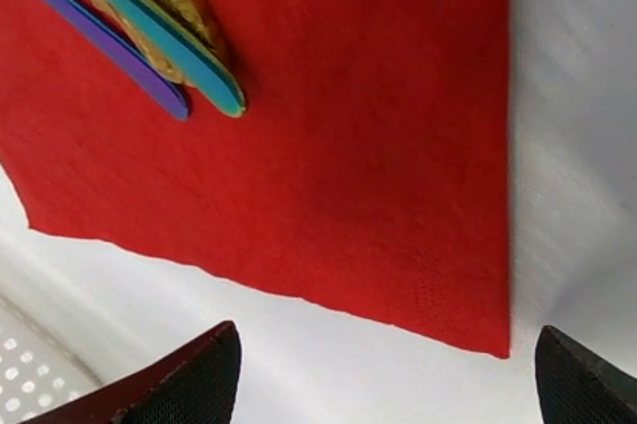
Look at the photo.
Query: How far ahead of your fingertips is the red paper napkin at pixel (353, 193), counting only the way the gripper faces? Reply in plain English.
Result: Around 2.7 cm to go.
